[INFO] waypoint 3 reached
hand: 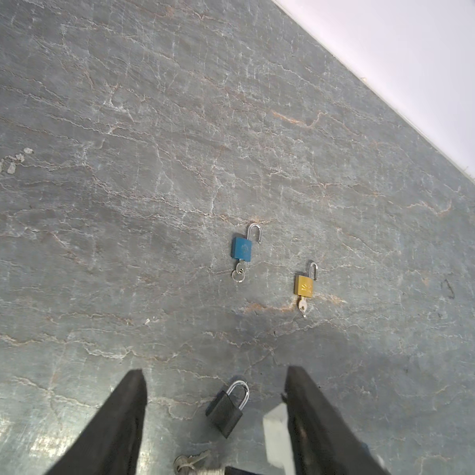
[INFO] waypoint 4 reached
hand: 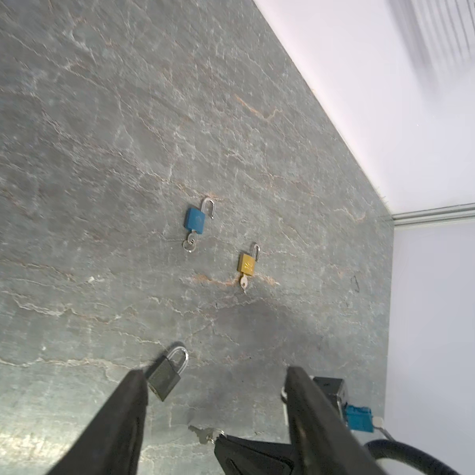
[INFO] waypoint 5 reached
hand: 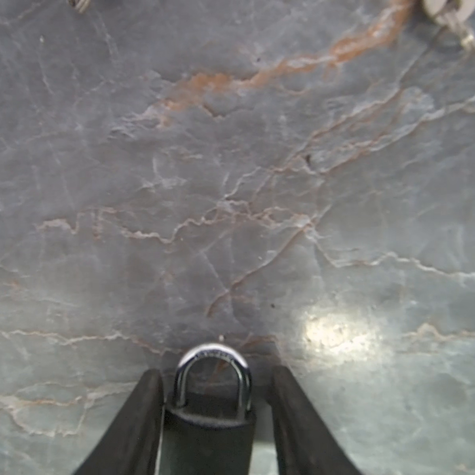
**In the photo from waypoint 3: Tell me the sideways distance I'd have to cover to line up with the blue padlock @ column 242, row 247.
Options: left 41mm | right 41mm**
right 41mm

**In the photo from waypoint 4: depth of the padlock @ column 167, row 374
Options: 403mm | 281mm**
281mm

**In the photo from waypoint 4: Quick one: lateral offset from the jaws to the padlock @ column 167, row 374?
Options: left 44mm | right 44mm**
left 44mm

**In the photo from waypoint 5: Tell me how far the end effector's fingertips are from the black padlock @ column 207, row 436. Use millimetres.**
13mm

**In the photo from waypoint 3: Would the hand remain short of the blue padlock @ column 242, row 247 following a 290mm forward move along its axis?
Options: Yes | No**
No

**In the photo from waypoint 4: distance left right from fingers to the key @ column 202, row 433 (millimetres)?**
left 8mm

